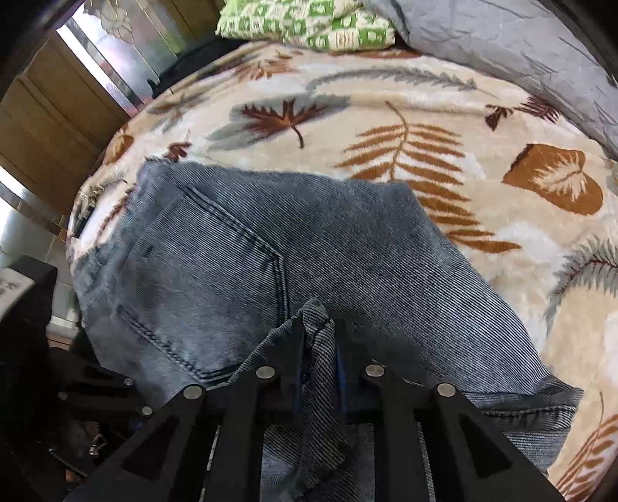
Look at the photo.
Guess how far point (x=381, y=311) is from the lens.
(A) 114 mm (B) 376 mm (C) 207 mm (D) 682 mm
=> (A) 114 mm
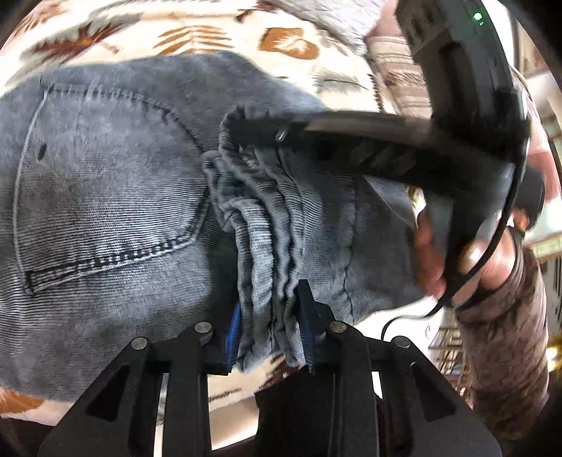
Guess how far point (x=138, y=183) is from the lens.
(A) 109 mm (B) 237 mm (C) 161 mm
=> (A) 109 mm
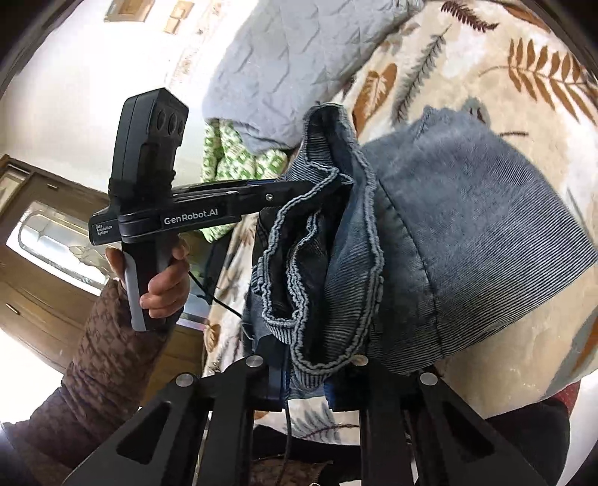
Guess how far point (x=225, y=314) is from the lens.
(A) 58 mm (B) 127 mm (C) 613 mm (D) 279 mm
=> (C) 613 mm
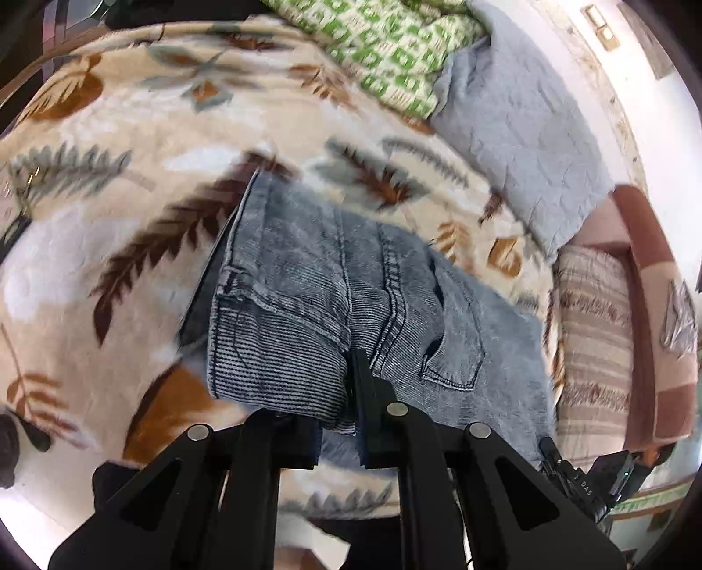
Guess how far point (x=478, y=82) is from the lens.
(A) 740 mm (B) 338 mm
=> (B) 338 mm
